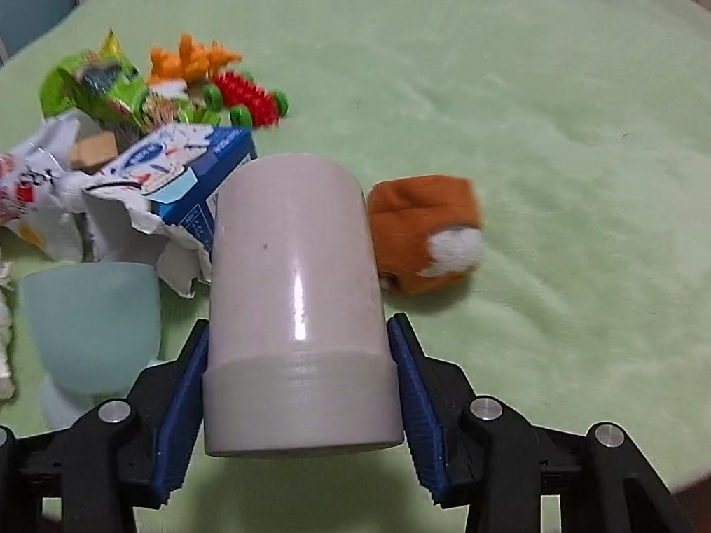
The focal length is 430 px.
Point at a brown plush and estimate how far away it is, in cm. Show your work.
Location: (429, 232)
Endpoints: (418, 176), (434, 291)
Apparent span = sqrt((434 - 418)**2 + (291 - 176)**2) = 116 px
Real span ~ 5.0 cm
Depth = focal length * real span / apparent span = 430 * 5.0 / 116 = 18.5 cm
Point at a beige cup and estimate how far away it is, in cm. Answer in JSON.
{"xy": [299, 299], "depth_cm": 9.3}
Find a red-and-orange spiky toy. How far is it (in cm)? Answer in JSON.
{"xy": [229, 82], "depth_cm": 30.6}
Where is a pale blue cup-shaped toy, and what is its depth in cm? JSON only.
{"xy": [96, 334], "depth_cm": 14.9}
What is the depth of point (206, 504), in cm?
13.6
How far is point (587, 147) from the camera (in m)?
0.26
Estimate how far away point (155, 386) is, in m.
0.08
